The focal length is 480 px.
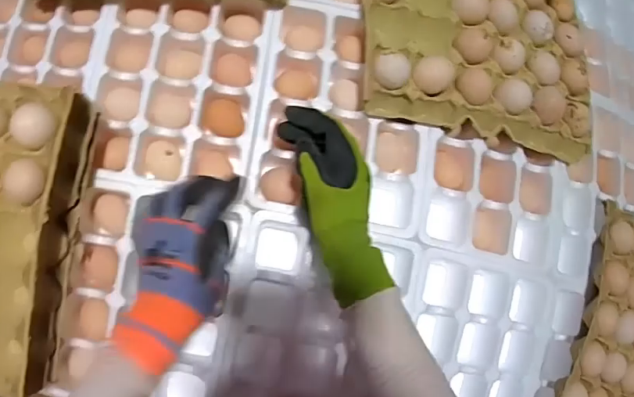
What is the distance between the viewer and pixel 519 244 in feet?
1.725

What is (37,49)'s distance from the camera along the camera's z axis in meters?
0.486

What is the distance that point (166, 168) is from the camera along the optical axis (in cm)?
51.1

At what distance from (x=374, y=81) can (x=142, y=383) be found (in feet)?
1.170

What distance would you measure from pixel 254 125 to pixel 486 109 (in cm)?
25.2

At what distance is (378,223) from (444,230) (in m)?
0.076

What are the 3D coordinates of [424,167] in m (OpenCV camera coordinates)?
(0.117, -0.034, 0.509)

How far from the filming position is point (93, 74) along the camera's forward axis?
46.9 cm

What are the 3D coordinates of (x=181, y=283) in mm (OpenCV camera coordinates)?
(-113, 71, 387)

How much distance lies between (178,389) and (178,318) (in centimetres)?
16.4

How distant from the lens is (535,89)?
1.652 feet

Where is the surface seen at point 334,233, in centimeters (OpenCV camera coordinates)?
(1.5, 2.9, 40.6)

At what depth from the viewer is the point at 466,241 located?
20.29 inches

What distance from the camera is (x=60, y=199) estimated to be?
384 mm

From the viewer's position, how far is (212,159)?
512 millimetres

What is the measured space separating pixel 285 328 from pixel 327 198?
16.3cm

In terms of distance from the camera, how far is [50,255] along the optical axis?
0.378 metres
